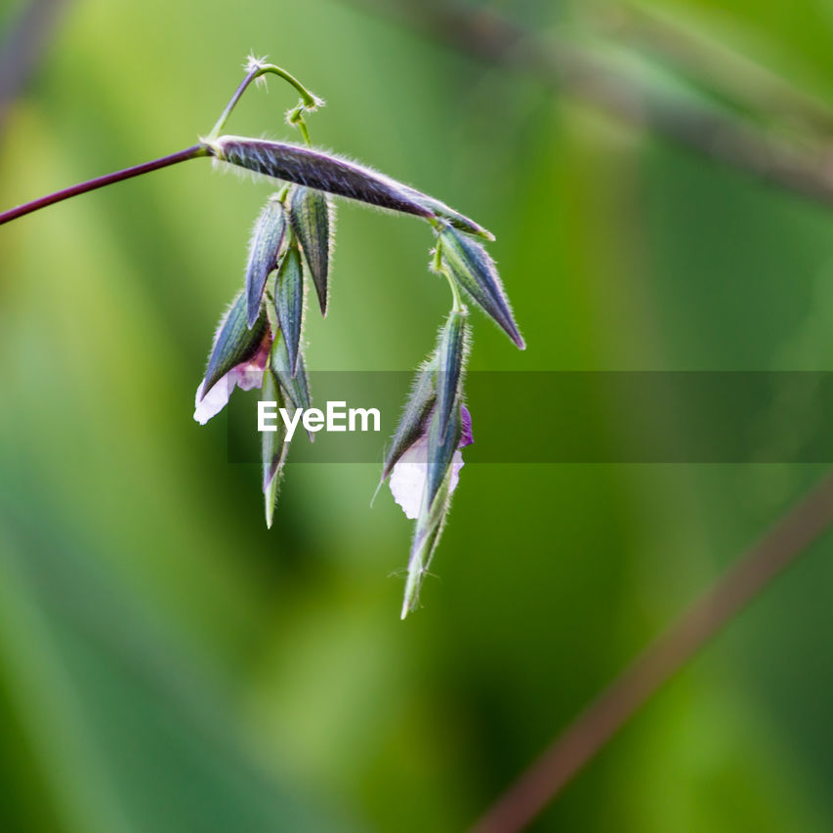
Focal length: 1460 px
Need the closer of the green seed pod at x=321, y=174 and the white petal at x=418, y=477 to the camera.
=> green seed pod
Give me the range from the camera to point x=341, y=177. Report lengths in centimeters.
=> 15.5
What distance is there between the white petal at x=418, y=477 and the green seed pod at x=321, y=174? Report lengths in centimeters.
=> 4.6
